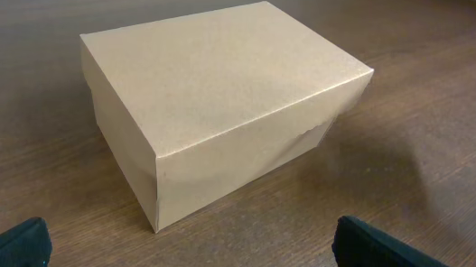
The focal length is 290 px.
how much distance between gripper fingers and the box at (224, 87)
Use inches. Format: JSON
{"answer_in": 4.8}

